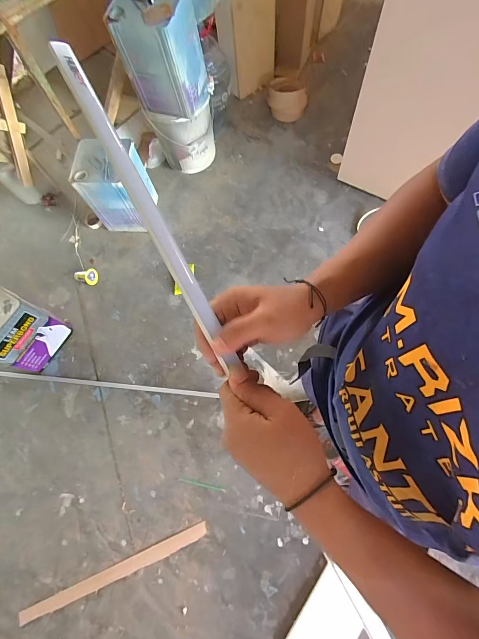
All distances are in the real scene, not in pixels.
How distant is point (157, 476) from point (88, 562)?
34.3 centimetres

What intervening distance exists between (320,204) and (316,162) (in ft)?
0.864

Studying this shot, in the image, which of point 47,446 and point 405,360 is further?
point 47,446

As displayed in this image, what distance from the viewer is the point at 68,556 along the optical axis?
116.3cm

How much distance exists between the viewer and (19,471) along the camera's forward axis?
126.7cm

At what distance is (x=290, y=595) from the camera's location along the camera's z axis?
1095 millimetres

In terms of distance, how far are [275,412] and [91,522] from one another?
1264 mm

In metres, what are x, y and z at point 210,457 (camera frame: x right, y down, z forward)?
(-0.111, 0.520, 1.249)

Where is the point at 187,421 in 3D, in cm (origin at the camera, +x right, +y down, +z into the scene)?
(-20.3, 39.6, 128.5)

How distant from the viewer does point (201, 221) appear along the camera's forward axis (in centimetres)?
158.9

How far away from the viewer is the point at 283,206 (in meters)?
1.576

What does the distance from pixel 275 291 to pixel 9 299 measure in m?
1.179

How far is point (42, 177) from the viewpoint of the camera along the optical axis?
5.157 feet

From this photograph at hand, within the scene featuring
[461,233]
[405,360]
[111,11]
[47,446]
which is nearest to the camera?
[461,233]

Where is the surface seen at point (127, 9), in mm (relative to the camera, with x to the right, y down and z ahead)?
(-369, -1026, 1048)

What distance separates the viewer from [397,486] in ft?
0.975

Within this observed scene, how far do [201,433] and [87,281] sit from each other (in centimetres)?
84.8

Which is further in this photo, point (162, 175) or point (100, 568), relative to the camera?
point (162, 175)

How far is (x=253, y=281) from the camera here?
1497 millimetres

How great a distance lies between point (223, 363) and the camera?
0.991 ft

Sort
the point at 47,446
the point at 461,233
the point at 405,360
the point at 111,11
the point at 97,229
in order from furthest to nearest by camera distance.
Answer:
1. the point at 97,229
2. the point at 47,446
3. the point at 111,11
4. the point at 405,360
5. the point at 461,233

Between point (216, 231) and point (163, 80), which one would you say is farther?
point (216, 231)

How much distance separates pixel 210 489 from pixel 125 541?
33.5 centimetres
